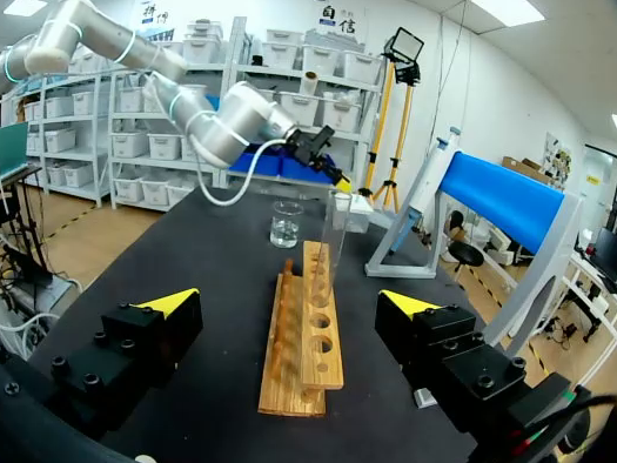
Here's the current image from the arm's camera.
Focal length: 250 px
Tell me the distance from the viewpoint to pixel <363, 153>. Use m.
About 2.28 m.
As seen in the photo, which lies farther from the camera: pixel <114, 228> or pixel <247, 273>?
Pixel <114, 228> sits farther back.
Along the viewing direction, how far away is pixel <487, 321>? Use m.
1.42 m or so.
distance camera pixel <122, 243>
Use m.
Roughly 1.53 m.
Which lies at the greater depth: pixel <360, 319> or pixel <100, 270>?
Pixel <100, 270>, I'd say.
